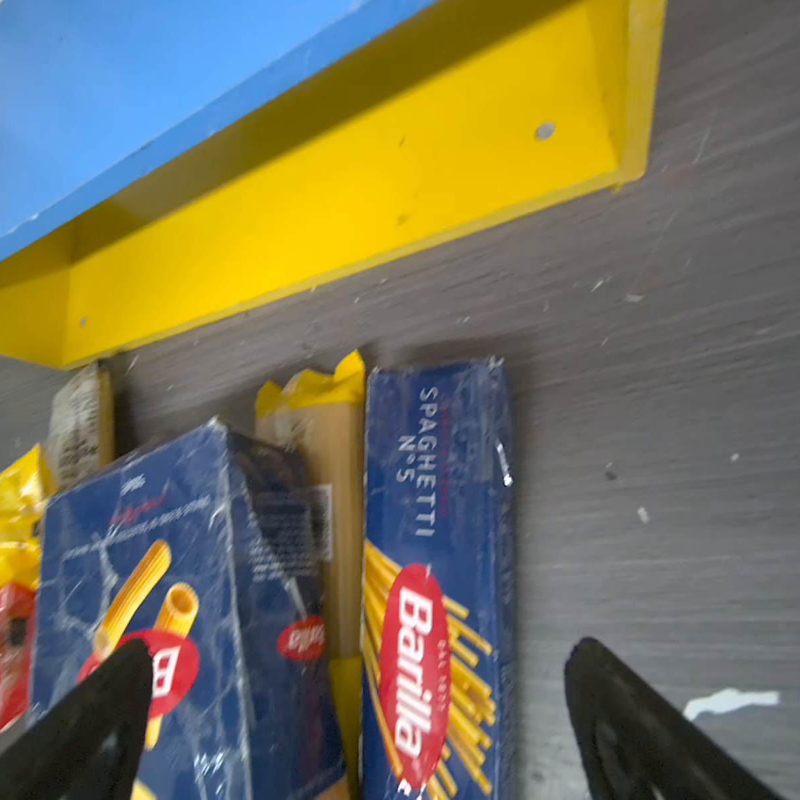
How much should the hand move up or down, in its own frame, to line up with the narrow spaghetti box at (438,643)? 0.092 m down
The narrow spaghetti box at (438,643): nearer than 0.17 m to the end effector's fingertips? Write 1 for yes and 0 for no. 1
